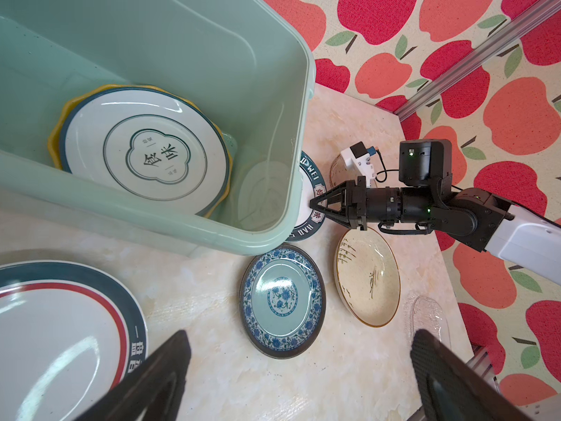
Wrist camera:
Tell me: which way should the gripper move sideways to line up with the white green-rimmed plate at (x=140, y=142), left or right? left
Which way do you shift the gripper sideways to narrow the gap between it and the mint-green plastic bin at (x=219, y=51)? left
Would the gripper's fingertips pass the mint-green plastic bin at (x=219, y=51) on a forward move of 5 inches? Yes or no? No
